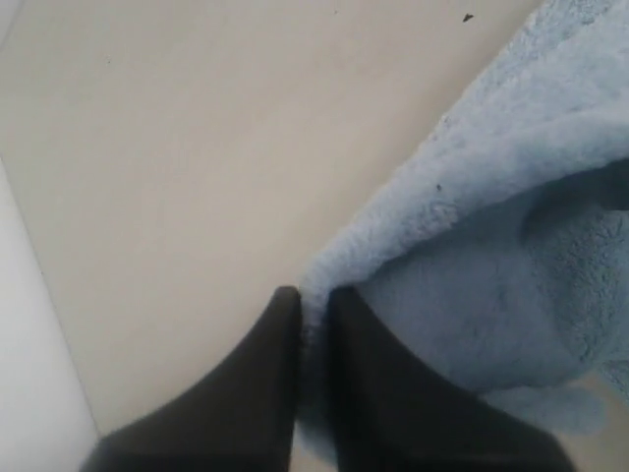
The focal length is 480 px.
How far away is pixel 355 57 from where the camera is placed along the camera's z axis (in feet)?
0.98

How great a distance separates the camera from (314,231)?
329 millimetres

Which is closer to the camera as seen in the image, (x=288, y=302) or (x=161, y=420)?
(x=161, y=420)

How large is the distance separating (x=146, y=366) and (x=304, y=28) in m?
0.33

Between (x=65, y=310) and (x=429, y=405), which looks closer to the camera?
(x=429, y=405)

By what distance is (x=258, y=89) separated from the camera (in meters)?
0.35

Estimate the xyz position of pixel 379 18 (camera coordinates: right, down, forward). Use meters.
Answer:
(0.040, -0.116, 0.287)

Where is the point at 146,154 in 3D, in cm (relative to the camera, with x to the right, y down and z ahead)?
(-14.9, -5.3, 43.6)

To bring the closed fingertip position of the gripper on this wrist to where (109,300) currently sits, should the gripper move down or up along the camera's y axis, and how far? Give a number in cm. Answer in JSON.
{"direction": "down", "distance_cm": 5.5}

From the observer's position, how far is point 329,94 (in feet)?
1.03

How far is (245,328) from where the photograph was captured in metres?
0.38

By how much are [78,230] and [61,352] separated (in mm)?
145

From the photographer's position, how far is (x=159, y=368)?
0.45 meters

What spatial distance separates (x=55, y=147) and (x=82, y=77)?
92 millimetres

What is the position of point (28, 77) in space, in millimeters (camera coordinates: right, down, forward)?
(-323, -156, 556)

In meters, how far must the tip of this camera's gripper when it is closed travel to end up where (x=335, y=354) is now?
0.02

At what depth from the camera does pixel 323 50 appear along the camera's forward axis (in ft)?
1.03

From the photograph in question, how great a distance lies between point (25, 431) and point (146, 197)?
283 mm

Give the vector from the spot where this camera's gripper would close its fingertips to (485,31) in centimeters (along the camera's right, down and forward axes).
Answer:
(8.7, -12.6, 13.2)

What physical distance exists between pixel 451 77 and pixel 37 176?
1.613 ft

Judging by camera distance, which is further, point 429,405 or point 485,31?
point 485,31

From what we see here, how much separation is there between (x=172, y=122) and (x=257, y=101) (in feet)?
0.33

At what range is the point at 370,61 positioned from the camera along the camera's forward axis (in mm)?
293

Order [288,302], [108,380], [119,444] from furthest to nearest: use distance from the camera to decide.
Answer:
[108,380] > [288,302] > [119,444]

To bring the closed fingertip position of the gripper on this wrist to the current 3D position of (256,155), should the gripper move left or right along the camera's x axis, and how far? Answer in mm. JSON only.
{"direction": "left", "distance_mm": 43}

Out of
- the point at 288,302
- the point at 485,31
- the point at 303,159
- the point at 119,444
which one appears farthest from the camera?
the point at 303,159

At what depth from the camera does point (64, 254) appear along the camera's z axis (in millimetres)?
538
